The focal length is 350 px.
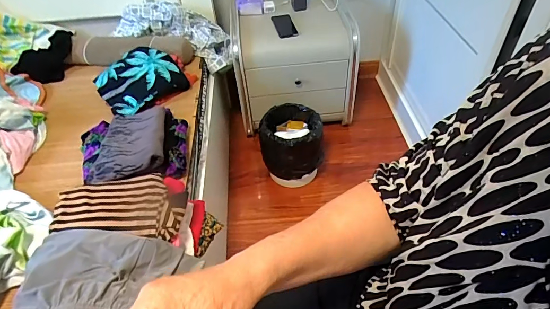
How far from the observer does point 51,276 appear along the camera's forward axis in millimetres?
611

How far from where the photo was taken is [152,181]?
71.9 centimetres

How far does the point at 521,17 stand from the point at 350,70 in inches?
25.83

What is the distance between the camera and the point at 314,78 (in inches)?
55.32

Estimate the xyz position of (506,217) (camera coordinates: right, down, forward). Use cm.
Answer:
(15.6, 4.2, 23.0)

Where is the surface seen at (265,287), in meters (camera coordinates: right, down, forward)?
(-0.007, 0.107, 0.287)

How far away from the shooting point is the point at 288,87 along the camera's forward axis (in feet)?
4.603

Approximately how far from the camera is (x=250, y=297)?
276mm

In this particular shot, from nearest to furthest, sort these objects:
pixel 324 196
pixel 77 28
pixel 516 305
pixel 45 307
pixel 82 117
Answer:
pixel 516 305 < pixel 45 307 < pixel 82 117 < pixel 324 196 < pixel 77 28

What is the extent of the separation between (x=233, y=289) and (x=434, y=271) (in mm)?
160

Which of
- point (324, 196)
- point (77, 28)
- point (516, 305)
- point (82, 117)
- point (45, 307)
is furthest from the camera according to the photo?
point (77, 28)

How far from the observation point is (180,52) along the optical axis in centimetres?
138.8

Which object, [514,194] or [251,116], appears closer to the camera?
[514,194]

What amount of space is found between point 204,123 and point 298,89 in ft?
1.565

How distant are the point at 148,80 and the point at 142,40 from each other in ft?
0.928

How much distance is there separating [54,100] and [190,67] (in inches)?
18.59

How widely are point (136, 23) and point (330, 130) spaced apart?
92.4 cm

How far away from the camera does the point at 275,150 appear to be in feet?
4.143

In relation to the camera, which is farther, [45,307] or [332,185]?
[332,185]

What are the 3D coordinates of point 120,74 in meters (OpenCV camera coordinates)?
(-0.511, -0.265, 1.180)

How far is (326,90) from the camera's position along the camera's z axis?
4.798 feet

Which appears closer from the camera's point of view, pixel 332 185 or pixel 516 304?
pixel 516 304

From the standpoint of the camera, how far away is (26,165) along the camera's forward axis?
993mm
